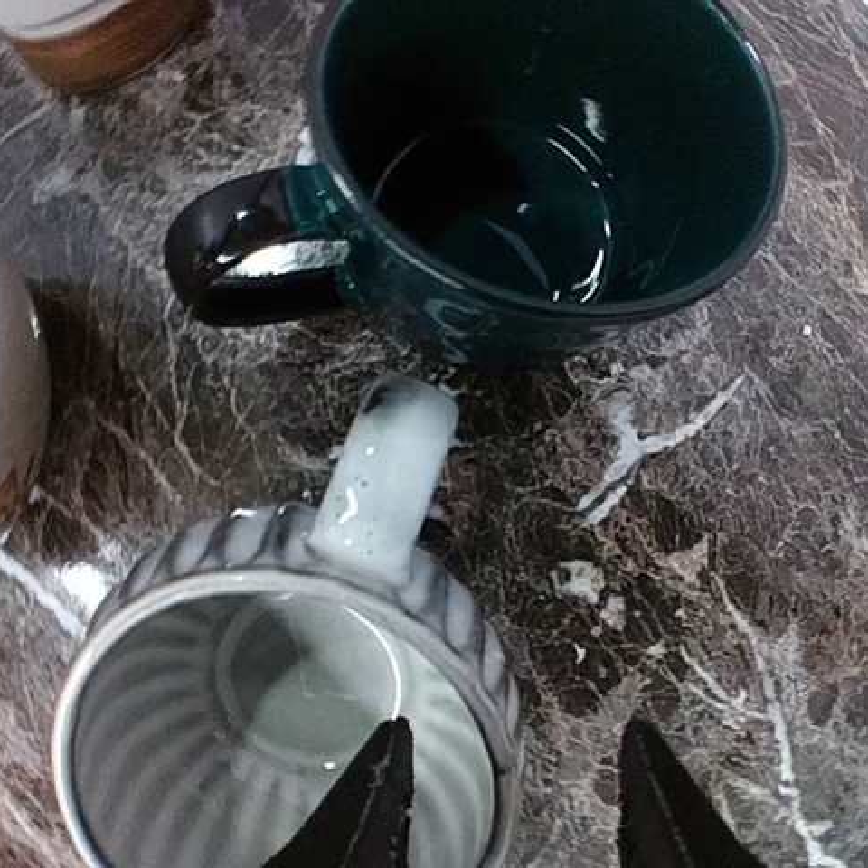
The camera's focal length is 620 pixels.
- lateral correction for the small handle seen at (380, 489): left 23 millimeters
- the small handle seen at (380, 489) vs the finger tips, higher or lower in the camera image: higher
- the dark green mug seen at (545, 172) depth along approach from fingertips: 128 millimeters
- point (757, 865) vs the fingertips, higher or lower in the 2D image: lower
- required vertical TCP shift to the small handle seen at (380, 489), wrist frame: up 36 millimeters
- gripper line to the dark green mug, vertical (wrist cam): up 83 millimeters
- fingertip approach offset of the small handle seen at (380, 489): 25 millimeters
